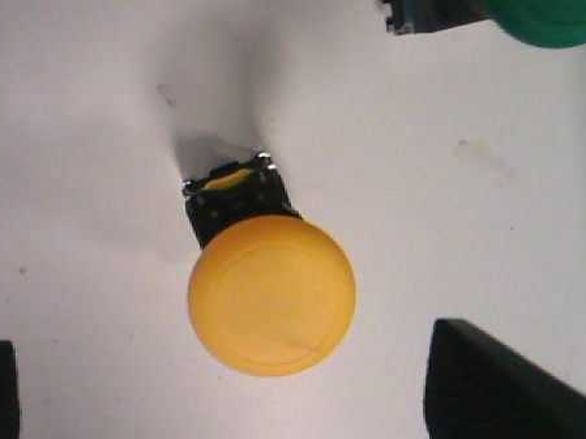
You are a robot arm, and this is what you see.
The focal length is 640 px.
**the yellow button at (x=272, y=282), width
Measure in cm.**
3.7 cm

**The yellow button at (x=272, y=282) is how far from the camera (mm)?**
141 mm

